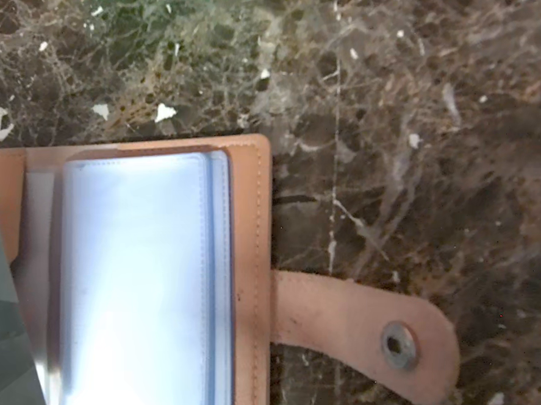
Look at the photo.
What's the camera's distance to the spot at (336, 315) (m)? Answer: The camera is 0.122 metres from the spot at (336, 315).
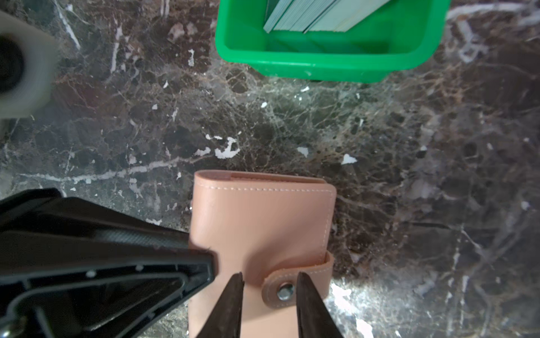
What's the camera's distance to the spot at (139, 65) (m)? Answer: The camera is 0.168 metres from the spot at (139, 65).
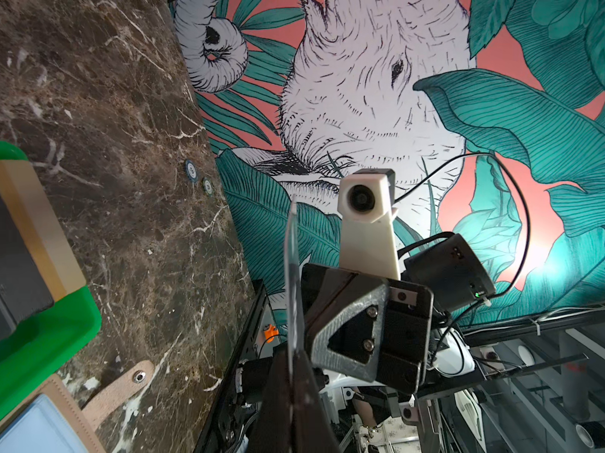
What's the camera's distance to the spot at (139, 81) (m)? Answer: The camera is 0.360 metres from the spot at (139, 81).
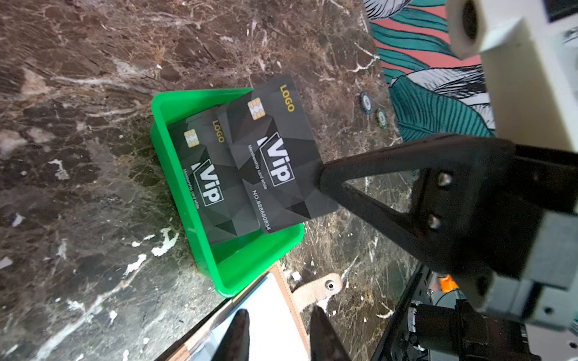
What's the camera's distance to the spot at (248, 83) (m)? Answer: The camera is 0.260 metres from the spot at (248, 83).
